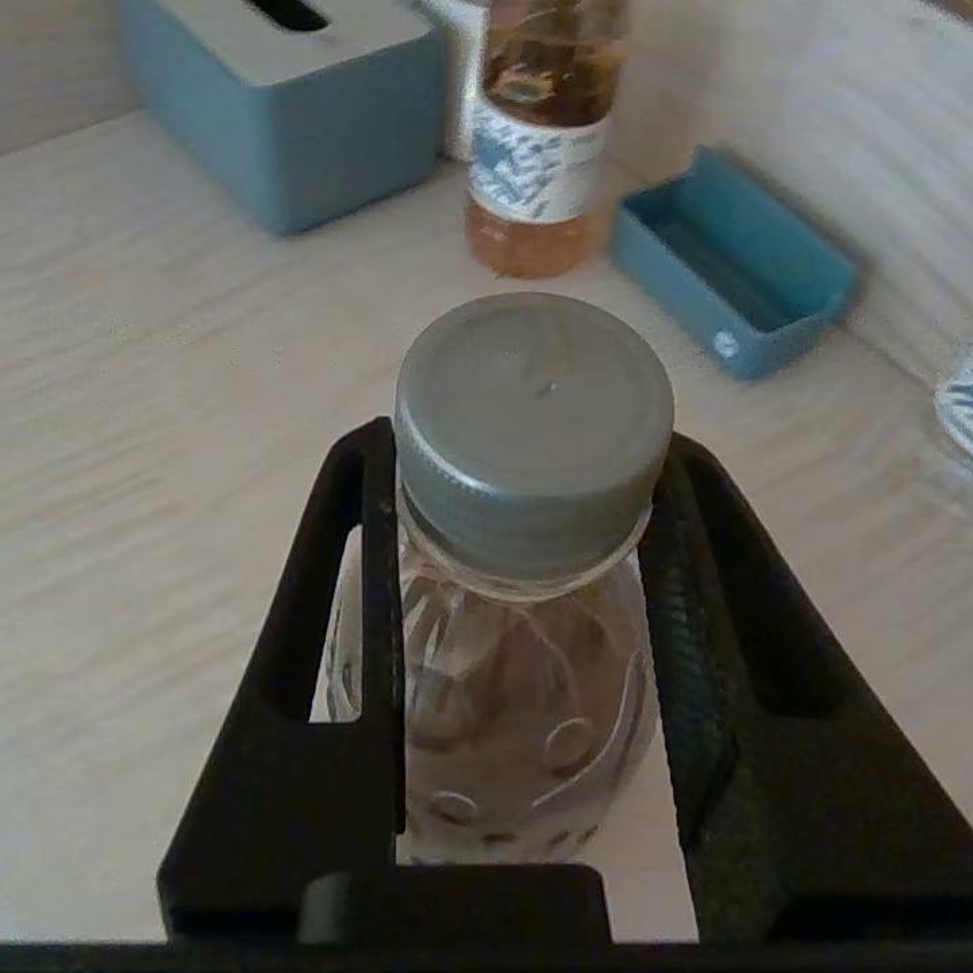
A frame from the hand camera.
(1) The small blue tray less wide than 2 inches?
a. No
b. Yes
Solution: a
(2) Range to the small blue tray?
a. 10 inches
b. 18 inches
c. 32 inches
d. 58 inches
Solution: b
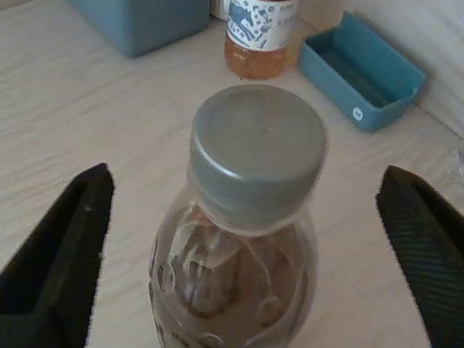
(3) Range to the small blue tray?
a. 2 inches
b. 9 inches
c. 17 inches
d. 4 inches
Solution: c
